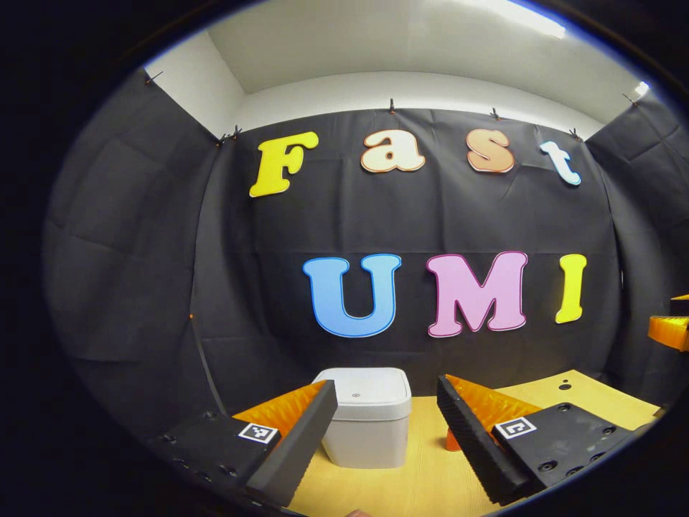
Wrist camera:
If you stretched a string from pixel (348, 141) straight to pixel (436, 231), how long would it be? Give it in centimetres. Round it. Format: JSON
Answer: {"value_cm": 54}
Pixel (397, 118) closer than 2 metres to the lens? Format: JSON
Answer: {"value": true}
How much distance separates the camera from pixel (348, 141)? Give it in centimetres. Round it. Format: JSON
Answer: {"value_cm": 82}
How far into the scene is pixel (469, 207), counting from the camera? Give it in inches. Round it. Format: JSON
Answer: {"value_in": 27}
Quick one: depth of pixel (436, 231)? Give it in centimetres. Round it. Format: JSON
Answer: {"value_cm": 72}
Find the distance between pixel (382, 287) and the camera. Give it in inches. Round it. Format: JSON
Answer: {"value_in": 29}
